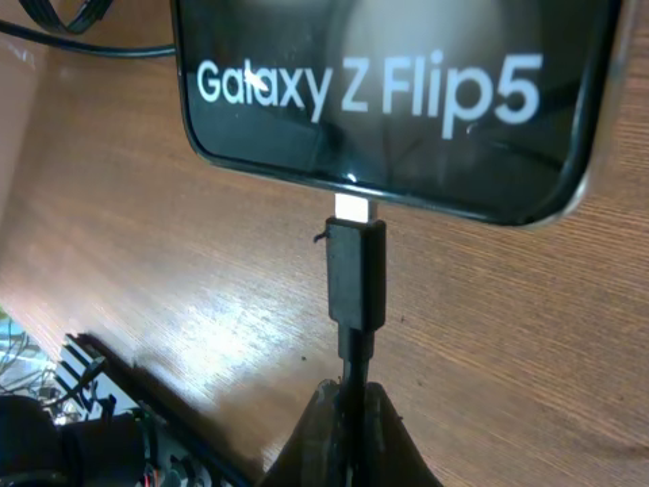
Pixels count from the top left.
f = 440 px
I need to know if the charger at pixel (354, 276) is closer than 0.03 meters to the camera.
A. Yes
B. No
B.
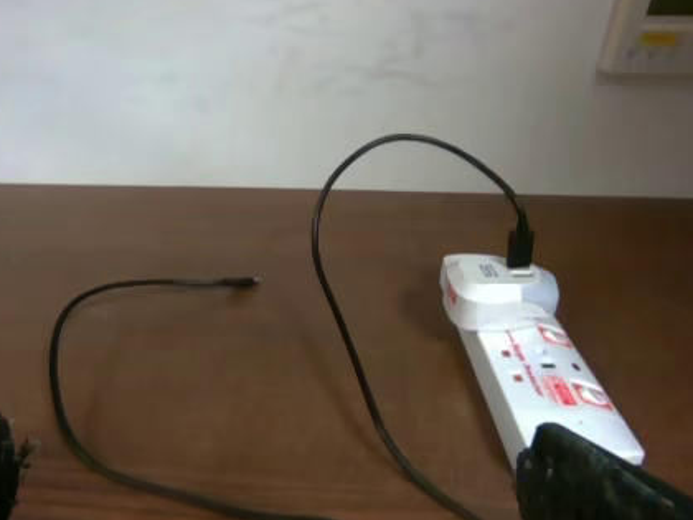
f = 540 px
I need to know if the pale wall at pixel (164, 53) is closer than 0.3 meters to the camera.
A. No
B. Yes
A.
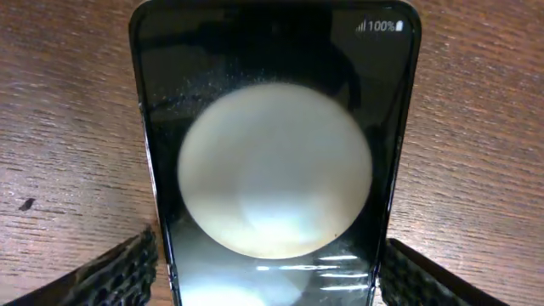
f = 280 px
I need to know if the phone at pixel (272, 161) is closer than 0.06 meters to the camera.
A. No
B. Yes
A.
